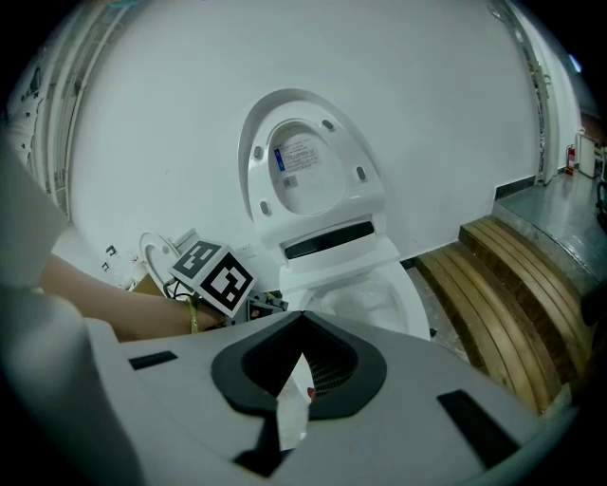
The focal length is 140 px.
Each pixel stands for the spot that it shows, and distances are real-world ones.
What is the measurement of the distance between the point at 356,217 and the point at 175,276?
1.425 ft

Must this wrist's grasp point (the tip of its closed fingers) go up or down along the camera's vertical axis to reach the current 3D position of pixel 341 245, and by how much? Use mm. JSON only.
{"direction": "up", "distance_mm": 44}

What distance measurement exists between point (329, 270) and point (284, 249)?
0.542 feet

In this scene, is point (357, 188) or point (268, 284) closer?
point (357, 188)

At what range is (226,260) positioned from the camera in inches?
5.99

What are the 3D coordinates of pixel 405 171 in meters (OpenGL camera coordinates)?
(0.452, 0.316, -0.519)

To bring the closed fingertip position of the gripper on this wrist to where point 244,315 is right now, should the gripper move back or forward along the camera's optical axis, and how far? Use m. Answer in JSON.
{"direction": "forward", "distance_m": 0.071}

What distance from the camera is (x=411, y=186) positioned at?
21.62 inches

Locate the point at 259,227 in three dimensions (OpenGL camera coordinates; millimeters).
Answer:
(-134, 46, -424)

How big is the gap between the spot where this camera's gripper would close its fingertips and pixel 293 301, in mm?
364

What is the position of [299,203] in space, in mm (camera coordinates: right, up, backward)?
(-14, 132, -478)

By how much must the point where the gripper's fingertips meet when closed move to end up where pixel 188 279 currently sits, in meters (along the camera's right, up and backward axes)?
(-0.111, 0.015, -0.015)

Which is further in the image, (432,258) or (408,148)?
(432,258)

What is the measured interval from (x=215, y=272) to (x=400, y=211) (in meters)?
0.766

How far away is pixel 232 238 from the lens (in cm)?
74.1

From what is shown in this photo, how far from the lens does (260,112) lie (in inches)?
14.86

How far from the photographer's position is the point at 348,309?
513mm

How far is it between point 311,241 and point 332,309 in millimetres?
281

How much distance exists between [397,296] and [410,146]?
1.983 ft

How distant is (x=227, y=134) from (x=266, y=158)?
295 mm

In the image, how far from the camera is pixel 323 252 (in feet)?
1.454

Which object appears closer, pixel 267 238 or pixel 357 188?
pixel 357 188

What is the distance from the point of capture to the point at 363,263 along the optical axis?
430 mm

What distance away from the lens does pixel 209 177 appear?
0.568 metres

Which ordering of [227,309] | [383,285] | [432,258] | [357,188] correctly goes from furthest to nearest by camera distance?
[432,258] → [383,285] → [357,188] → [227,309]

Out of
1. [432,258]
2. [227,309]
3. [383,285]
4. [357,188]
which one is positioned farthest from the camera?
[432,258]

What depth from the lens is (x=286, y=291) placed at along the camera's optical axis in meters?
0.471
